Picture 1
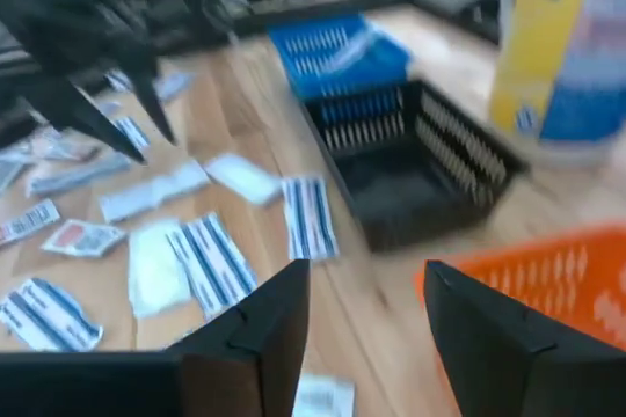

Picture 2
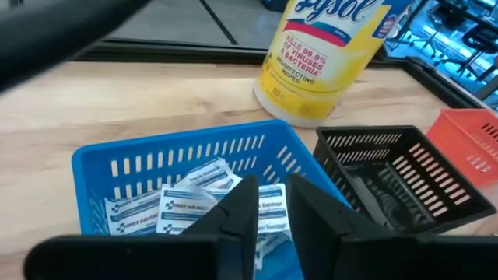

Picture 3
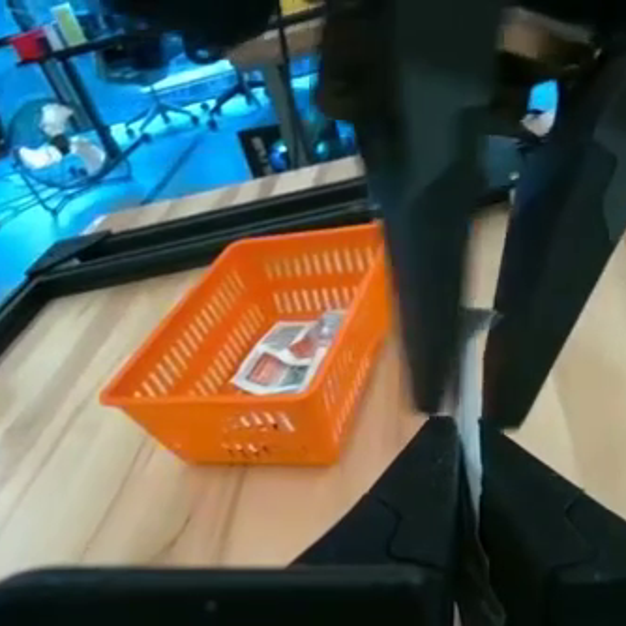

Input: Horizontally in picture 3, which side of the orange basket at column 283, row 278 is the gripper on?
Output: right
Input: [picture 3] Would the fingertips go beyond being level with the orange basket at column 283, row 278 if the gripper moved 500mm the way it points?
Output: Yes
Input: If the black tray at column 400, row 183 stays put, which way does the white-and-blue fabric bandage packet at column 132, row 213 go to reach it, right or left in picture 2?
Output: right
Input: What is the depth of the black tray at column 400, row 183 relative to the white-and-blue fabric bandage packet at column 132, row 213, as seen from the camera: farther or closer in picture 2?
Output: farther
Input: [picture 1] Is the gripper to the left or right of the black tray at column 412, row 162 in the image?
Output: left
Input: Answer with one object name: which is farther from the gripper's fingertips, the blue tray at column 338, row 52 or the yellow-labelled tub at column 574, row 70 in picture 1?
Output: blue tray
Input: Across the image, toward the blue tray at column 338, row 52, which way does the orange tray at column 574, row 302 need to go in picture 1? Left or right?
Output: left
